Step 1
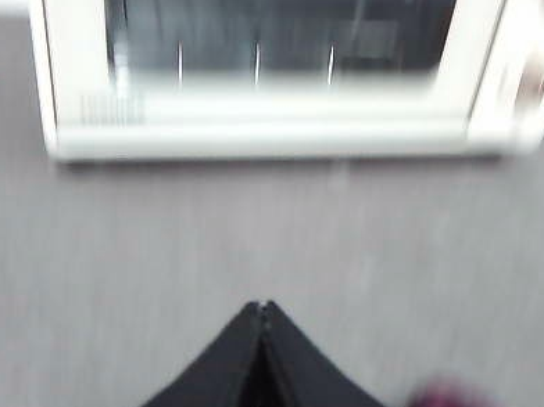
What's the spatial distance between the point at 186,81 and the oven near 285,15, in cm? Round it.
7
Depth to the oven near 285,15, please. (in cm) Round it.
39
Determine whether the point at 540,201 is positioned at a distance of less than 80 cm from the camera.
Yes.
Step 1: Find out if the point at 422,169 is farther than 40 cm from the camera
Yes.
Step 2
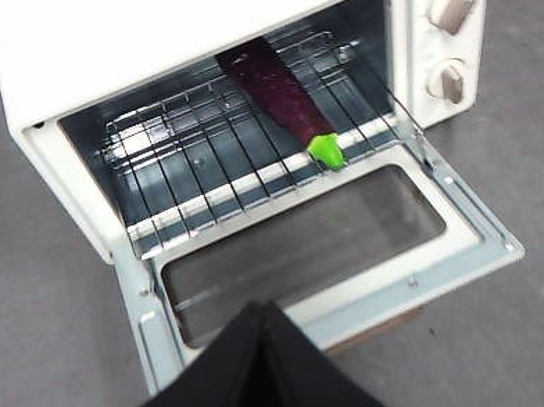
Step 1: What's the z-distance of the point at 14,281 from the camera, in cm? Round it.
36
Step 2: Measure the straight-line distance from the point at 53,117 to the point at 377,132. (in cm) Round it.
28
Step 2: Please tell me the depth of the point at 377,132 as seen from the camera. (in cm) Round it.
56
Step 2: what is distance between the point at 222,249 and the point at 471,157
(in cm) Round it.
24
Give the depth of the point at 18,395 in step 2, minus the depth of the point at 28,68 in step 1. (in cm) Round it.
-10
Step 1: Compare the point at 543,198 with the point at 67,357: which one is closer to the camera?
point at 67,357
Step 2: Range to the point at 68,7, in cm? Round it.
47
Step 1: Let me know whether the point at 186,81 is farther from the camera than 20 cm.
Yes.
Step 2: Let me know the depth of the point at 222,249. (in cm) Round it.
57
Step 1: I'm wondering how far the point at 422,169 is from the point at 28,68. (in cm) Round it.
39
